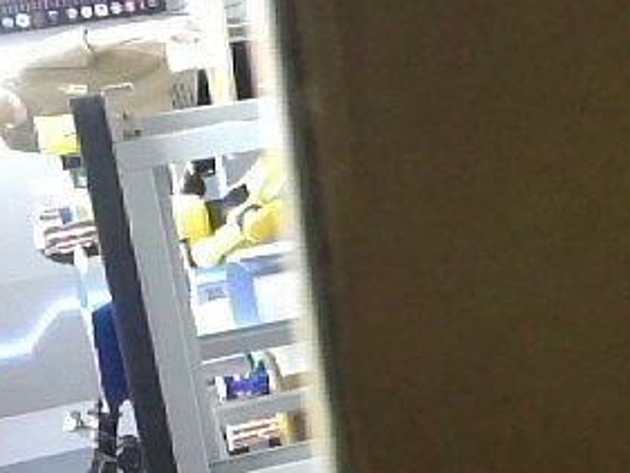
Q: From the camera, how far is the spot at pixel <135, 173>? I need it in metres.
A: Around 1.725 metres
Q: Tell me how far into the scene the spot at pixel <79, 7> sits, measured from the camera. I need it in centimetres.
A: Around 484.7 centimetres
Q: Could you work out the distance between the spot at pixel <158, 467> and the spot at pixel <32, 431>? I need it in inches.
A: Around 138.1 inches
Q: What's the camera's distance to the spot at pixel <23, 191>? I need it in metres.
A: Around 4.990 metres
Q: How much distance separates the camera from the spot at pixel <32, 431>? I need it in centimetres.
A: Around 508.4 centimetres
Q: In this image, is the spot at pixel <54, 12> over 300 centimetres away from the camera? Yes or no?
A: Yes
